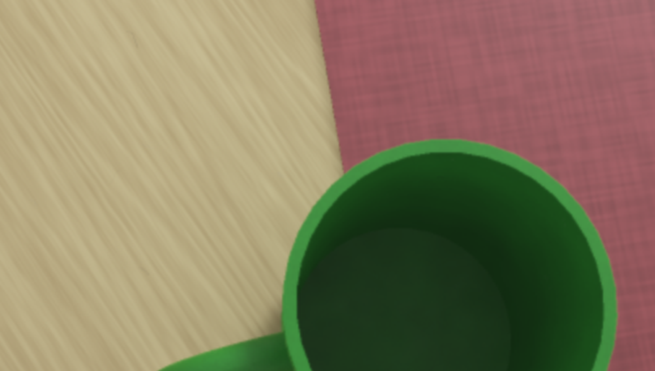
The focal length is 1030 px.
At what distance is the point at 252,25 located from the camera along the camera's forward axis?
342 mm

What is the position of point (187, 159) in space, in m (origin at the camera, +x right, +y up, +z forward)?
(-0.045, 0.008, 0.330)

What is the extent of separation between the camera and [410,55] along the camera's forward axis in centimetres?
34.0

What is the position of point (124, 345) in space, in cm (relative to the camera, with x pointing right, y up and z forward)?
(-6.2, -4.9, 31.6)

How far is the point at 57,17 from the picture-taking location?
0.34 m

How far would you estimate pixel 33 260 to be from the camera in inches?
12.63

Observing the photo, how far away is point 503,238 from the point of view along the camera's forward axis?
0.28 metres

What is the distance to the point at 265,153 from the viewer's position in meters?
0.33

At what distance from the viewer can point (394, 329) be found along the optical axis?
0.32 metres

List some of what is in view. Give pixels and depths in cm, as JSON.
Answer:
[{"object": "mug", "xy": [430, 307], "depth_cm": 31.8}]

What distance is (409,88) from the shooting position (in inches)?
13.30
